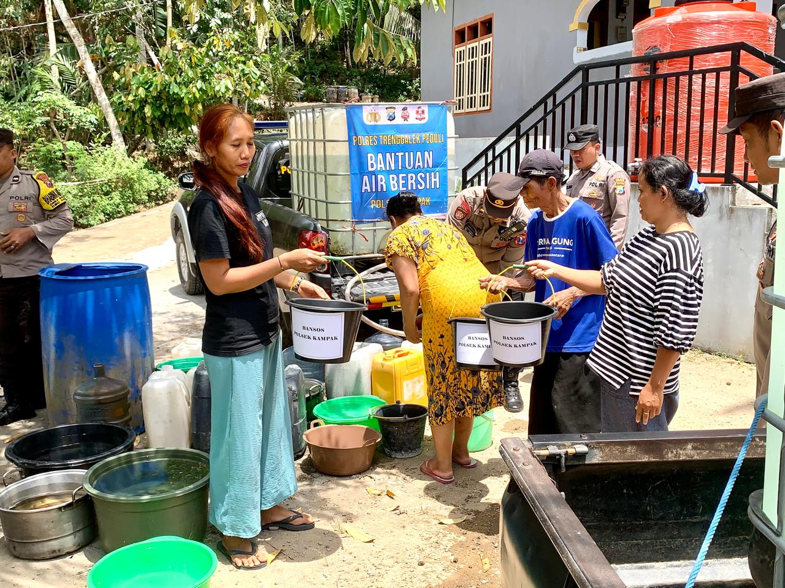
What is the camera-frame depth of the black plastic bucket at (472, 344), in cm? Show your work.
Edges: (474, 318), (474, 370)
Actual span parallel to the image plane ≈ 26.7 cm
Apparent span = 370 − 318 = 52 px
Focal length ≈ 730 px
Distance from the camera = focal length × actual span ÷ apparent span = 730 × 26.7 ÷ 52 = 374.8 cm
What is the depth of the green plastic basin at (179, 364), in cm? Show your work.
Edges: (156, 365), (203, 360)
Actual span parallel to the image plane ≈ 33.1 cm
Apparent span = √((203 − 156)² + (365 − 360)²) = 47 px
Distance from the camera = focal length × actual span ÷ apparent span = 730 × 33.1 ÷ 47 = 514.1 cm
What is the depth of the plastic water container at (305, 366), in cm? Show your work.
Edges: (282, 353), (324, 376)
Actual span parallel to the image plane ≈ 35.3 cm
Apparent span = √((324 − 282)² + (376 − 353)²) = 48 px
Distance from the camera = focal length × actual span ÷ apparent span = 730 × 35.3 ÷ 48 = 536.9 cm
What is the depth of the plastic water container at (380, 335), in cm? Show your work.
Edges: (380, 322), (402, 341)
Actual span parallel to the image plane ≈ 22.3 cm
Apparent span = √((402 − 380)² + (341 − 322)²) = 29 px
Distance from the camera = focal length × actual span ÷ apparent span = 730 × 22.3 ÷ 29 = 561.3 cm
